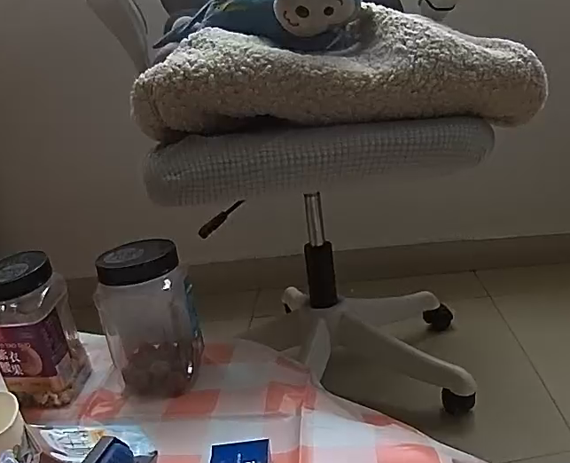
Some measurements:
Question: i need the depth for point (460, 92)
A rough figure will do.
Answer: 2 ft

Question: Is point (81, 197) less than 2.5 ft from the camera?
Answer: no

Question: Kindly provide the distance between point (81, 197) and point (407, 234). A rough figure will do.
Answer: 3 ft

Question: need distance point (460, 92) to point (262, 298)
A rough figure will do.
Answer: 3 ft

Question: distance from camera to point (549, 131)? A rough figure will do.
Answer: 4 ft

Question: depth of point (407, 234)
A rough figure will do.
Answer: 5 ft

